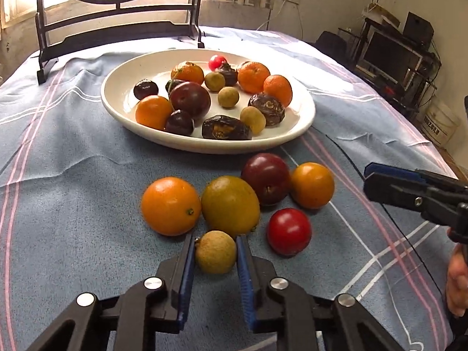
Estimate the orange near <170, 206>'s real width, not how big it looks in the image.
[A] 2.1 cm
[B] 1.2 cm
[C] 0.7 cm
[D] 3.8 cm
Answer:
[D] 3.8 cm
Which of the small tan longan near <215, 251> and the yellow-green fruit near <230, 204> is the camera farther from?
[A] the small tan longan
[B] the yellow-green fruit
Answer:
[B] the yellow-green fruit
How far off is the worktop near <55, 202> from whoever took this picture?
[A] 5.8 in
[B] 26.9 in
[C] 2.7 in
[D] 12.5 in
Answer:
[A] 5.8 in
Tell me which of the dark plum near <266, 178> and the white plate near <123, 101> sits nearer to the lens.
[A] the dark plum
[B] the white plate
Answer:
[A] the dark plum
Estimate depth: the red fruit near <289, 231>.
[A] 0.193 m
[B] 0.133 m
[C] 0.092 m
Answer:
[B] 0.133 m
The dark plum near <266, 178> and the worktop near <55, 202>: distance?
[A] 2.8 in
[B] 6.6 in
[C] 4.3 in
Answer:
[B] 6.6 in
